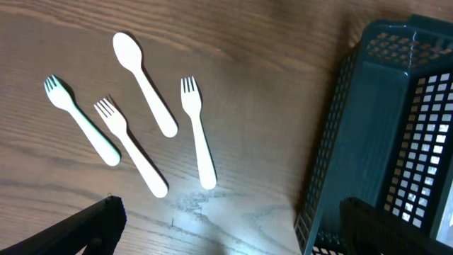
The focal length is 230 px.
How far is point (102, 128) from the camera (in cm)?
33.1
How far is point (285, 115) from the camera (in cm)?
32.6
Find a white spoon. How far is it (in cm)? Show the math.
Location: (145, 85)
Edge pixels: (119, 32), (171, 137)
Apparent size = √((171 − 119)² + (137 − 32)²) = 117 px
True size ≈ 16.3 cm
Distance from the camera = focal length × true size / apparent size = 230 × 16.3 / 117 = 32.0 cm
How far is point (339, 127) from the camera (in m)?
0.25
